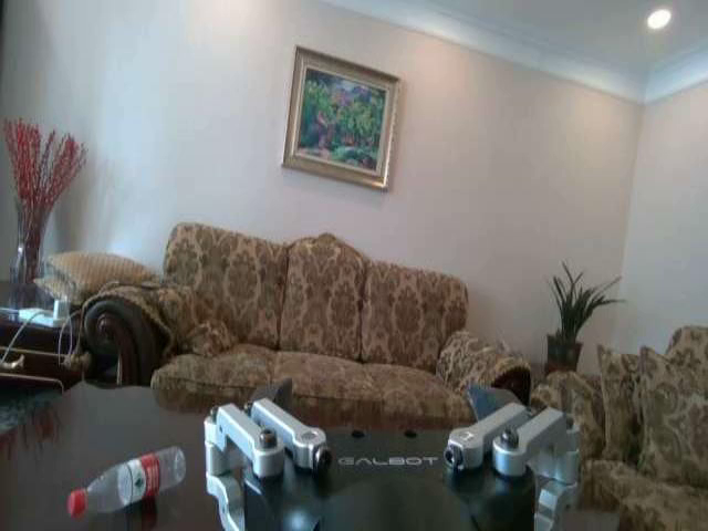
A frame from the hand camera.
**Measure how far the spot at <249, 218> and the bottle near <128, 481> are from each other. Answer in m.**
Best guess: 2.060 m.

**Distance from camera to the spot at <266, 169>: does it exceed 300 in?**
No

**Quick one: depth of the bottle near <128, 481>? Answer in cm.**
Maybe 76.6 cm.

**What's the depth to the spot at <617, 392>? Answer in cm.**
That's 171.9 cm.

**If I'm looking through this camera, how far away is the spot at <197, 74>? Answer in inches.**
101.9 in.

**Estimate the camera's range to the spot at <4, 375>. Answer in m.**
It's about 1.698 m away.

